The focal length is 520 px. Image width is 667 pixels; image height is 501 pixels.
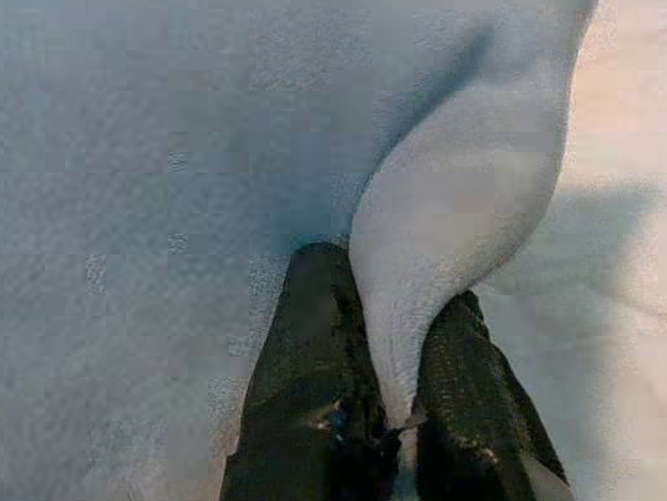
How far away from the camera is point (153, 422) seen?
0.08m

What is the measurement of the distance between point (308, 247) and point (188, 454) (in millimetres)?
37

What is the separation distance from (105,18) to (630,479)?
0.806 feet

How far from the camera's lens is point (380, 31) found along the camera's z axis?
3.88 inches

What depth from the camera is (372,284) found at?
7.4 cm

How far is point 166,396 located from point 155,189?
32 mm

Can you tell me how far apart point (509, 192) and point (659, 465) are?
19.0 centimetres

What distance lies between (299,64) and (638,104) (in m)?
0.38

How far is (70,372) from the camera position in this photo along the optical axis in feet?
0.24

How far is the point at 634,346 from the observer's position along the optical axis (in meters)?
0.25

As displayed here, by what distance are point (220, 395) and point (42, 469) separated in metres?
0.03

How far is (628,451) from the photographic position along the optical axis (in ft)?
0.73

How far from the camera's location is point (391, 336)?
0.219ft

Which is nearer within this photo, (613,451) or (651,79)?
(613,451)

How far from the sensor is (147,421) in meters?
0.08

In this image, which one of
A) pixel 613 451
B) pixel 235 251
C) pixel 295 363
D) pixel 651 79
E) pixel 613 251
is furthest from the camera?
pixel 651 79

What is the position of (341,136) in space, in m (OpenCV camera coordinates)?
(0.002, -0.021, 0.096)

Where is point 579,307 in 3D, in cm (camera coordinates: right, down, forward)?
(13.1, 3.0, 27.6)

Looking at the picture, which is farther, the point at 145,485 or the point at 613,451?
the point at 613,451

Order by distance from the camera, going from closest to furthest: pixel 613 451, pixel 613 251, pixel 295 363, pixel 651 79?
pixel 295 363
pixel 613 451
pixel 613 251
pixel 651 79

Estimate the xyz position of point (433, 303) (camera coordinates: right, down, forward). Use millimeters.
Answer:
(13, 7, 68)

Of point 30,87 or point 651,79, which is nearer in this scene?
point 30,87

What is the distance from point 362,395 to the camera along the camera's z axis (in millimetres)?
61
